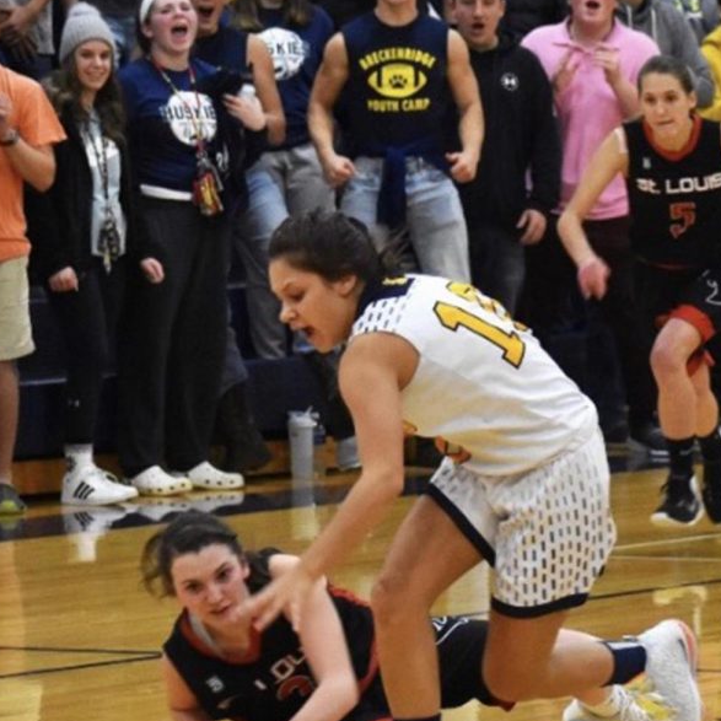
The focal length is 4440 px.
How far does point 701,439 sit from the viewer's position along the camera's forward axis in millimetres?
16575

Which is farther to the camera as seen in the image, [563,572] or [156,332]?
[156,332]

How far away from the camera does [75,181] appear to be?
18.0 meters

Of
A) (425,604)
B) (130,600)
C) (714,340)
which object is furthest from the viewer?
(714,340)

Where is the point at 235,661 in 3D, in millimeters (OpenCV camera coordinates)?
(-282, 678, 9980)

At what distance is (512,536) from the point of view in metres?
9.28

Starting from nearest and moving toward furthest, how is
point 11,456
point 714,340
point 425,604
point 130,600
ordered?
point 425,604 < point 130,600 < point 11,456 < point 714,340

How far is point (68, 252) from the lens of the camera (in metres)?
18.1

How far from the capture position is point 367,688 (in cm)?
1007

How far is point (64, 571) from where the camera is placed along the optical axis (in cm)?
1553

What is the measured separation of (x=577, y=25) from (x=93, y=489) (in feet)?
12.3

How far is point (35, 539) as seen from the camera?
16.8m

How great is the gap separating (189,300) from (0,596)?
4.19 m

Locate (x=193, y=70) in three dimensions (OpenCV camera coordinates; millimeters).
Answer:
(-696, -1208, 18500)

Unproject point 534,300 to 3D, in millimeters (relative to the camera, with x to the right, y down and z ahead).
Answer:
(834, -288, 21237)

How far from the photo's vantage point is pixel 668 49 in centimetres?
2139

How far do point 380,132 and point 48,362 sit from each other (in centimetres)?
179

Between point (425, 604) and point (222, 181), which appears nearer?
point (425, 604)

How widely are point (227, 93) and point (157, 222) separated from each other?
63 centimetres

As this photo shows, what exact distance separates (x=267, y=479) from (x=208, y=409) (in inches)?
32.9

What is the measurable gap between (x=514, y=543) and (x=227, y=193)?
9.55 m

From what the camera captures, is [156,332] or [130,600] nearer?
[130,600]

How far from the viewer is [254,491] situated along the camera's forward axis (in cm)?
1887
